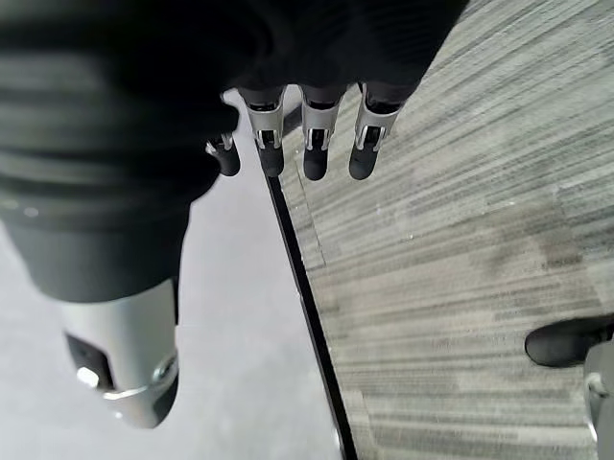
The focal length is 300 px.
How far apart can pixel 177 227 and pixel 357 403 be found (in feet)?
2.643

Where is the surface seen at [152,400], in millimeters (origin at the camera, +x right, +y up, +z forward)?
(-38, -42, 82)

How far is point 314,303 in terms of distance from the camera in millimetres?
802

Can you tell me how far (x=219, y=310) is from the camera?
0.585m

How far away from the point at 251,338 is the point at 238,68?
612 millimetres

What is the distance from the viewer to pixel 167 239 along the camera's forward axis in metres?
0.066

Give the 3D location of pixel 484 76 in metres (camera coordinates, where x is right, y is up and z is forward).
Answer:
(0.352, 0.309, 0.547)

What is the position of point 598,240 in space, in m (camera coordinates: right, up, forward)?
(0.479, 0.008, 0.464)

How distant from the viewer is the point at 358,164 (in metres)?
0.176

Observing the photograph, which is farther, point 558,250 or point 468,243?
point 468,243

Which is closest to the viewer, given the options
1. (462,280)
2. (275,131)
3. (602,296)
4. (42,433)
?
(275,131)

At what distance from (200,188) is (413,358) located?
27.67 inches

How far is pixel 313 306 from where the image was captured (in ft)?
2.599

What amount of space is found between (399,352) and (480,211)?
0.340m

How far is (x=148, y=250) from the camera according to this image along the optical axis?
6.3 cm

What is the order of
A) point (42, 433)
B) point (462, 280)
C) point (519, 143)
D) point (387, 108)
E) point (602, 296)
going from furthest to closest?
1. point (462, 280)
2. point (519, 143)
3. point (602, 296)
4. point (42, 433)
5. point (387, 108)

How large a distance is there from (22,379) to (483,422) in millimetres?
746

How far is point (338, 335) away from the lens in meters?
0.765

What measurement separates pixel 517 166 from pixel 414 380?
46.9 centimetres

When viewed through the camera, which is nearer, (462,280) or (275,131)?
(275,131)

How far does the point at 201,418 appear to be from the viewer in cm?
50.2

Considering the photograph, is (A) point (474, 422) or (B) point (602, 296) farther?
(A) point (474, 422)

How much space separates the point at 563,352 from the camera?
49.1 cm
